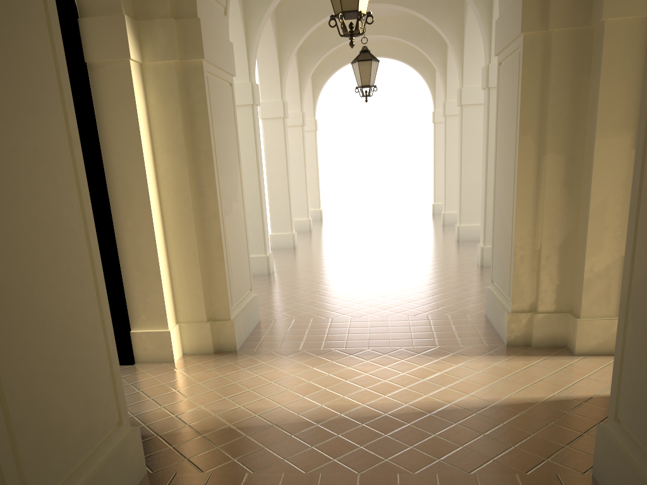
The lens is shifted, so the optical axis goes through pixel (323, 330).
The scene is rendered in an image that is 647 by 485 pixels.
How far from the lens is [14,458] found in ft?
10.1

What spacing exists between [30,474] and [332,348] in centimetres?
454

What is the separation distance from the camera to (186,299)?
721 centimetres

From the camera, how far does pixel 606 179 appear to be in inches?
236

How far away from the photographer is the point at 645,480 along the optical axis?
3.33 m

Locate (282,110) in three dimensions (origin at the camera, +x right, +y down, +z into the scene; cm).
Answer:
(-110, -596, 1498)

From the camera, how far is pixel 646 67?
10.7 feet

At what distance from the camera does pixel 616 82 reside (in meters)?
5.72

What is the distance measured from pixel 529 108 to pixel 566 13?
0.96m

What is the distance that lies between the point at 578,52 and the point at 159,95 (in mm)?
4693

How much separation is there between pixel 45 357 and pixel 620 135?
5.88 m

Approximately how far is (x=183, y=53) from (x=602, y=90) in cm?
461

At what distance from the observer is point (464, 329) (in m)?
7.74

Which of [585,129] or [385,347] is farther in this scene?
[385,347]

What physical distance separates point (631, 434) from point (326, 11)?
45.8 ft

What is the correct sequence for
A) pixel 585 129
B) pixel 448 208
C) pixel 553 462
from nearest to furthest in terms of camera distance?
pixel 553 462 < pixel 585 129 < pixel 448 208

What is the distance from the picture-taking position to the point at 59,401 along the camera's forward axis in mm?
3443

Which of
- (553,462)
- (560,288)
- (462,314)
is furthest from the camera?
(462,314)

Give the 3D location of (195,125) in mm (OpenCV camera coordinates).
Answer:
(-1536, -2460, 6645)

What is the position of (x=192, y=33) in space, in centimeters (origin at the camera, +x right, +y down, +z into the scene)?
(-150, -340, 631)

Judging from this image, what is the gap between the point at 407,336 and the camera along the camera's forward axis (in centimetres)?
759

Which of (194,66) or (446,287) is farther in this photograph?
(446,287)

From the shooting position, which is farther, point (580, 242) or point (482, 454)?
point (580, 242)
